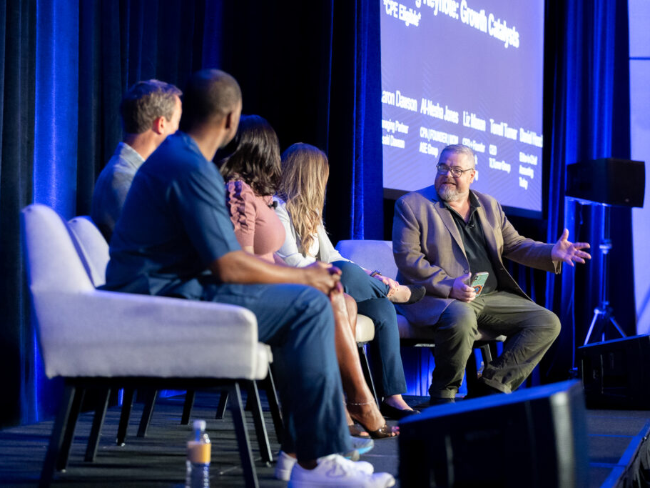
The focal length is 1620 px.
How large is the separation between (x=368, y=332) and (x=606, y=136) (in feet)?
22.7

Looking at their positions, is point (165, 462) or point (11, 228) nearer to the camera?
point (165, 462)

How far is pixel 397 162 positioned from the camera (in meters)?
9.54

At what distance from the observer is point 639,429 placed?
6125 mm

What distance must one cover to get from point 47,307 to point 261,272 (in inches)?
20.4

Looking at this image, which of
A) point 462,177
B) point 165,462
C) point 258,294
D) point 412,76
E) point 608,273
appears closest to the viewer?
point 258,294

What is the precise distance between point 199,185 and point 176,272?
0.30 meters

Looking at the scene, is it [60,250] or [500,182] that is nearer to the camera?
[60,250]

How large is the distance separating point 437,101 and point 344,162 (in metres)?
1.49

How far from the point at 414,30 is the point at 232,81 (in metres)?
6.05

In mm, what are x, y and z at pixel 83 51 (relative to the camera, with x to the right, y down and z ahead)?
(-1027, -815, 6886)

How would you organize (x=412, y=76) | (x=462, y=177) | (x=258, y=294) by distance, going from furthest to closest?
(x=412, y=76), (x=462, y=177), (x=258, y=294)

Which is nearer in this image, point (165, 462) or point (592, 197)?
point (165, 462)

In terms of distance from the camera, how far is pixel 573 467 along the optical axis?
2.59m

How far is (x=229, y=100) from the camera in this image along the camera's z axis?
376cm

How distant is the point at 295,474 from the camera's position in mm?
3702

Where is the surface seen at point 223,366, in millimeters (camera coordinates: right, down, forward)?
(-221, 266, 3537)

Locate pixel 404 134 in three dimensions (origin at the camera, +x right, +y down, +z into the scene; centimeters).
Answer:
(47, -65, 960)

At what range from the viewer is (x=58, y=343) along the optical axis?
3739mm

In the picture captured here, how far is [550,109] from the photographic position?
13011 millimetres

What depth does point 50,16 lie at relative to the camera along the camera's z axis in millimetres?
6457

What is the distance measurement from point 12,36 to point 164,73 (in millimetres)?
2052

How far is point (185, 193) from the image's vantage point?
3530 millimetres
